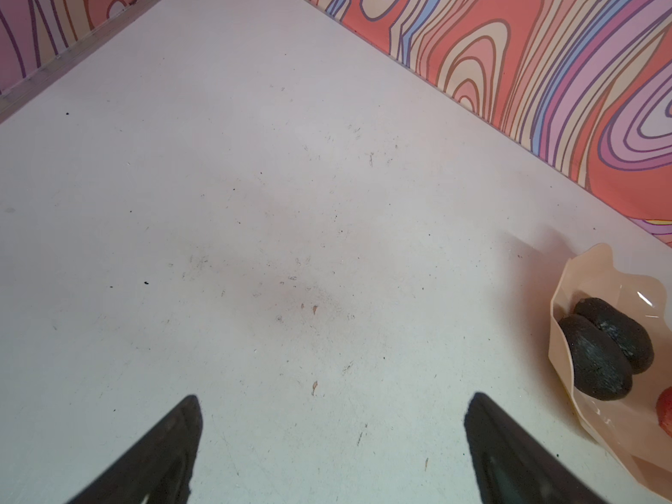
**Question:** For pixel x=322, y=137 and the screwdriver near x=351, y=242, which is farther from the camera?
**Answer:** Not in this picture.

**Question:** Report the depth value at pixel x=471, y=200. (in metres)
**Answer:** 0.410 metres.

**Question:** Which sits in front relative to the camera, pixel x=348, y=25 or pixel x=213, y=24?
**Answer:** Pixel x=213, y=24.

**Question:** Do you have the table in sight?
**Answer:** Yes.

